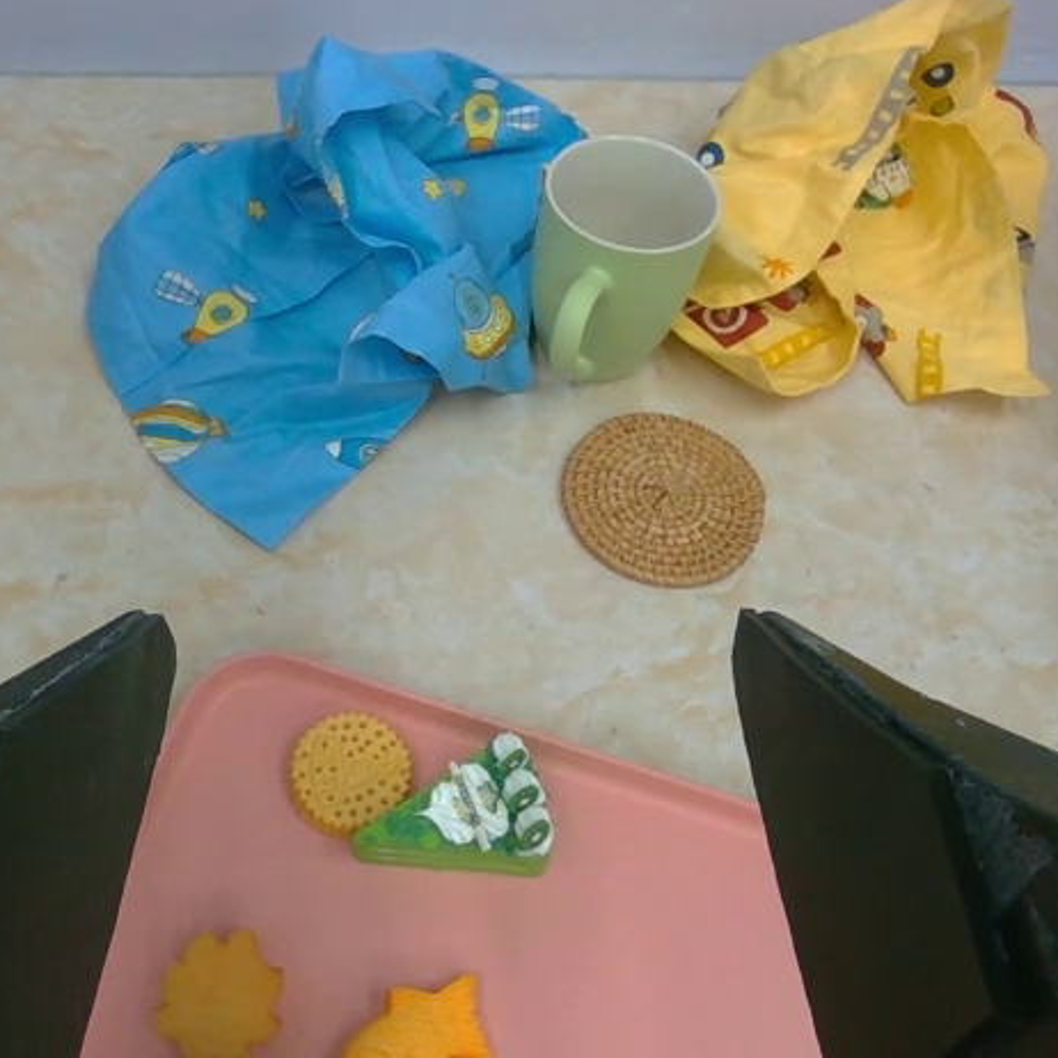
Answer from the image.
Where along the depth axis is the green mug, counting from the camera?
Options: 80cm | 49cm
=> 49cm
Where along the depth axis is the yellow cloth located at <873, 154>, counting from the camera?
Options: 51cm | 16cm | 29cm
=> 51cm
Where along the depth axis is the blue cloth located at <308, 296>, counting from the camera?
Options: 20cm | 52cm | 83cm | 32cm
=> 52cm
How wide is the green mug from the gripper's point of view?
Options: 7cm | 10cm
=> 7cm
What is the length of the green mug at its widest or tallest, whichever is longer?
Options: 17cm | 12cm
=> 12cm
